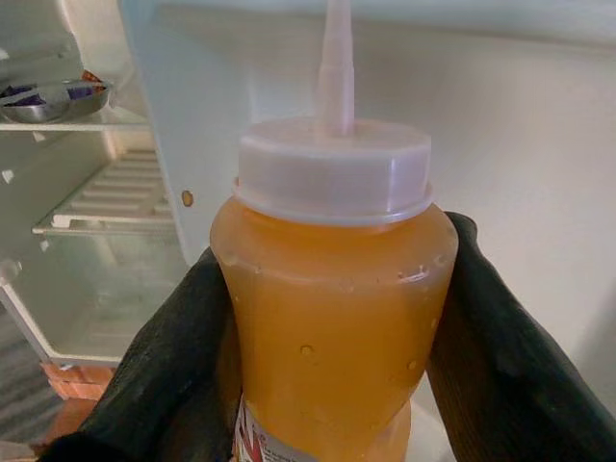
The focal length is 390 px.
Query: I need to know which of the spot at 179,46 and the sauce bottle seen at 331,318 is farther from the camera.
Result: Farther: the spot at 179,46
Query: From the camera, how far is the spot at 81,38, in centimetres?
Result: Roughly 68.9cm.
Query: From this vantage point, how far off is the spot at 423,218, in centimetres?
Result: 6.7cm.
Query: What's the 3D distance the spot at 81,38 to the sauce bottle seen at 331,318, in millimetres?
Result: approx 825mm
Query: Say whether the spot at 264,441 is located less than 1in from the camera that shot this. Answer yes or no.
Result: no
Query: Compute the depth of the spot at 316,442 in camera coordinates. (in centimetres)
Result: Around 7.6cm.
